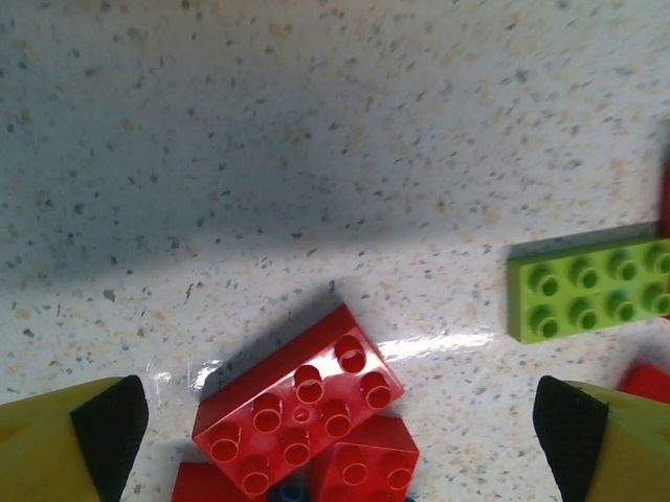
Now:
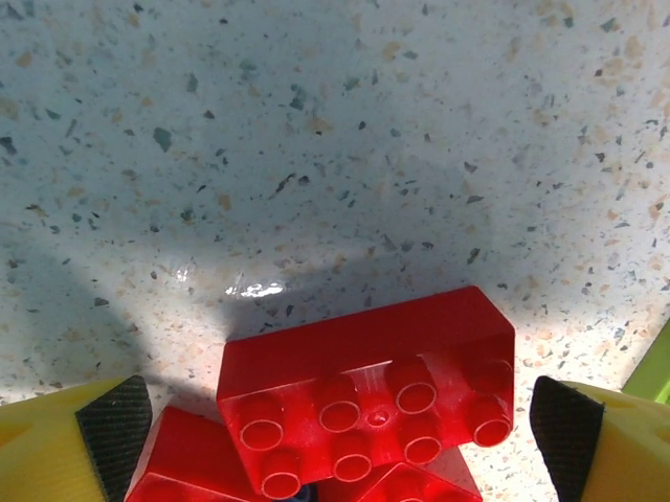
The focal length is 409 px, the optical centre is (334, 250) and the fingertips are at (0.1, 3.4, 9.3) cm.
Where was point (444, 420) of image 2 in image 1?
[345, 401]
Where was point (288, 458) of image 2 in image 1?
[255, 463]
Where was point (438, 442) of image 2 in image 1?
[345, 417]
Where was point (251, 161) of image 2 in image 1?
[164, 287]
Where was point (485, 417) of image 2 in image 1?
[369, 388]
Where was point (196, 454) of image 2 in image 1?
[205, 486]
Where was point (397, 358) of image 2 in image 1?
[298, 369]
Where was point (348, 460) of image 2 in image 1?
[291, 450]
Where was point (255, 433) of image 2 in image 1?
[225, 451]
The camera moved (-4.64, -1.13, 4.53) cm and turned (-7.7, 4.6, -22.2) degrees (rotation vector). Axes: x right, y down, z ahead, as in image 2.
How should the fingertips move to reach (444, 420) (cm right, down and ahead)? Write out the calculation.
Match in image 1: (345, 401)
Lens distortion: small
Corrected for the turn = (345, 401) rotated by (7.7, -4.6, 22.2) degrees = (267, 330)
Parallax in x = 267 - 444 = -177 px
Pixels from centre = 267 - 334 = -67 px
Depth = (focal length * move right - pixels from centre * move ahead) / parallax = (409 * (-4.64) - (-67) * 4.53) / (-177) = (-1897.76 - (-303.51)) / (-177) = -1594.25 / (-177) = 9.0 cm
Right of the camera = (x - centre x) * depth / focal length = (444 - 334) * 9.0 / 409 = 2.4 cm
Down from the camera = (y - centre y) * depth / focal length = (420 - 250) * 9.0 / 409 = 3.7 cm
Offset = (right, down, depth) - fingertips = (2.4, 3.7, 9.0) - (0.1, 3.4, 9.3) = (2.3, 0.3, -0.3) cm
Would closing now pinch that exact spot? maybe
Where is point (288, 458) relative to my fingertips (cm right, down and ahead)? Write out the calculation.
Match in image 1: (255, 463)
Lens distortion: small
Corrected for the turn = (255, 463) rotated by (7.7, -4.6, 22.2) degrees = (163, 354)
Parallax in x = 163 - 288 = -125 px
Pixels from centre = 163 - 334 = -171 px
Depth = (focal length * move right - pixels from centre * move ahead) / parallax = (409 * (-4.64) - (-171) * 4.53) / (-125) = (-1897.76 - (-774.63)) / (-125) = -1123.13 / (-125) = 9.0 cm
Right of the camera = (x - centre x) * depth / focal length = (288 - 334) * 9.0 / 409 = -1.0 cm
Down from the camera = (y - centre y) * depth / focal length = (458 - 250) * 9.0 / 409 = 4.6 cm
Offset = (right, down, depth) - fingertips = (-1.0, 4.6, 9.0) - (0.1, 3.4, 9.3) = (-1.1, 1.2, -0.3) cm
Would closing now pinch that exact spot? yes
